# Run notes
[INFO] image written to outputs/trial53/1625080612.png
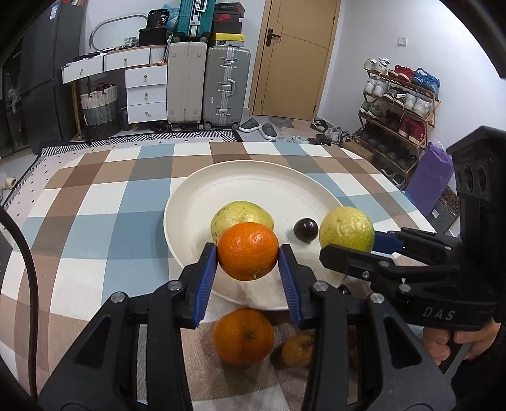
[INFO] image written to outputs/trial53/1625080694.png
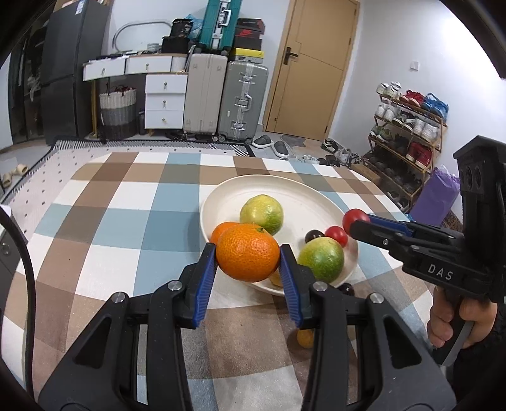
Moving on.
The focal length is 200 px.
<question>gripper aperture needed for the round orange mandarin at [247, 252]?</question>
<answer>To grasp the round orange mandarin at [247, 252], the gripper must open about 3.8 cm.</answer>
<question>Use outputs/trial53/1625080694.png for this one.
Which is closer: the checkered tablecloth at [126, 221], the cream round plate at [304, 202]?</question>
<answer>Between the checkered tablecloth at [126, 221] and the cream round plate at [304, 202], the one more in the foreground is the checkered tablecloth.</answer>
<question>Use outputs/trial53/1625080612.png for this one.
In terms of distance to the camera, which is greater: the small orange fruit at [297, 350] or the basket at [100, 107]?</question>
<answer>Depth comparison of the small orange fruit at [297, 350] and the basket at [100, 107]: the farther is the basket.</answer>
